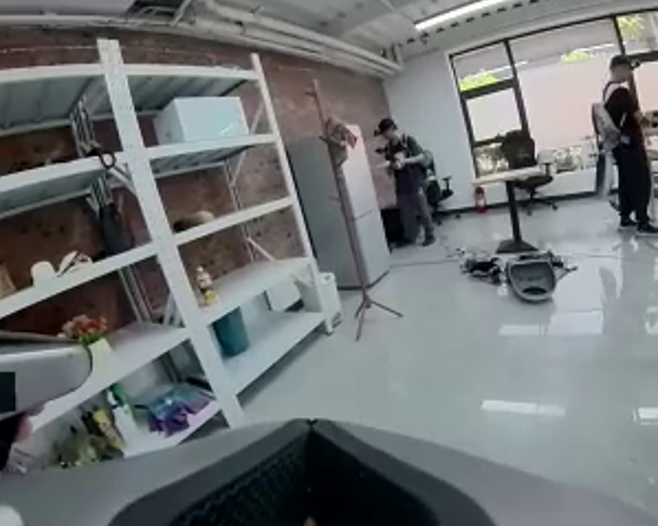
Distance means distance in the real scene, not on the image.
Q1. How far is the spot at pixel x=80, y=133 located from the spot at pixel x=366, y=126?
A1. The distance is about 145.2 in.

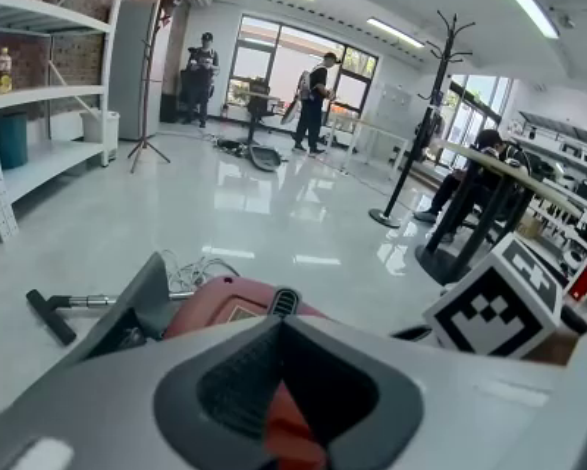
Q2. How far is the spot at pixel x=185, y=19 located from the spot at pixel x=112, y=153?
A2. The distance is about 159.1 in.

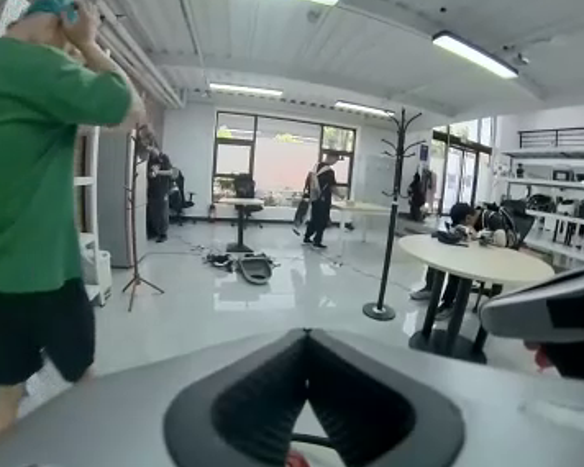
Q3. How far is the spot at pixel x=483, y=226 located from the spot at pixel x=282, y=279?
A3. The distance is about 78.2 in.

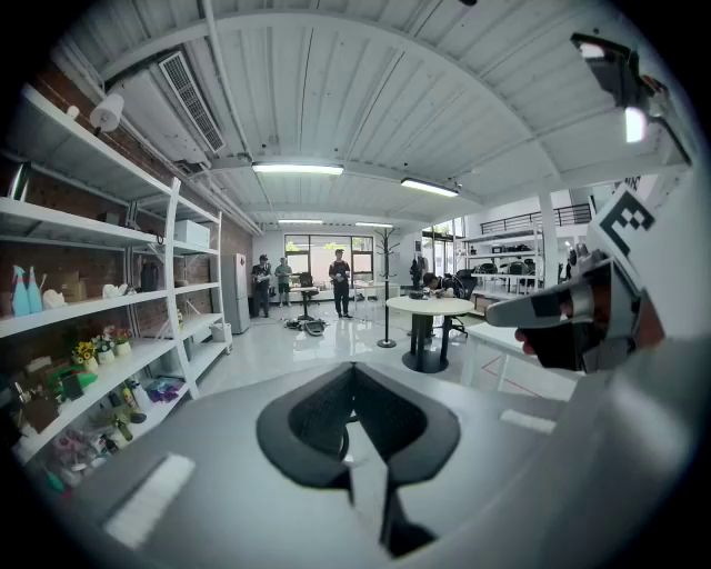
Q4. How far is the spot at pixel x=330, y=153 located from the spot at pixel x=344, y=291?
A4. The distance is about 108.0 in.

